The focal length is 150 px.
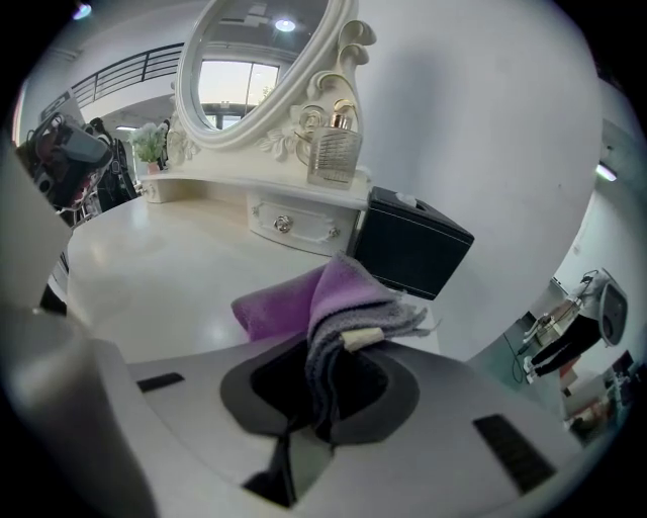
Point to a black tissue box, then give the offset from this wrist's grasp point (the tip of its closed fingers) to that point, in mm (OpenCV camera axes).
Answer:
(409, 243), offset (99, -67, 41)

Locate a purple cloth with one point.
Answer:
[315, 303]

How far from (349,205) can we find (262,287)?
131mm

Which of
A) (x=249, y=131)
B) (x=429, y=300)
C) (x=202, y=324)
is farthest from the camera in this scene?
(x=249, y=131)

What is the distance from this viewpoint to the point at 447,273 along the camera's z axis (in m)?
0.147

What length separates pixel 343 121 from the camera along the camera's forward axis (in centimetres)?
15.5

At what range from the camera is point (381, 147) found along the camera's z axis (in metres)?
0.356

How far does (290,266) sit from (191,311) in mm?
122

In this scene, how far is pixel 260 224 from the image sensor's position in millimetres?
225

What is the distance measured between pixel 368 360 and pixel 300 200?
173 mm

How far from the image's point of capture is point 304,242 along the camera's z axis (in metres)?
0.210

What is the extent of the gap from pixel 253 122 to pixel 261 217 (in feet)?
0.726

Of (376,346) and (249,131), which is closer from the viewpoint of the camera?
(376,346)

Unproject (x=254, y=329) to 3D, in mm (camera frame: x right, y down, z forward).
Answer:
(-58, 62, 116)

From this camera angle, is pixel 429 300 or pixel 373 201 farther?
pixel 429 300

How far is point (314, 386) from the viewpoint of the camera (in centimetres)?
8.1

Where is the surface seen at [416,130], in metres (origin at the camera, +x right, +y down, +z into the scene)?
(0.250, -0.338, 0.298)

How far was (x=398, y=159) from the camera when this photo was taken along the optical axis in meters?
0.355

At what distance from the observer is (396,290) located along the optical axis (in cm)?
17.8

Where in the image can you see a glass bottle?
(335,151)
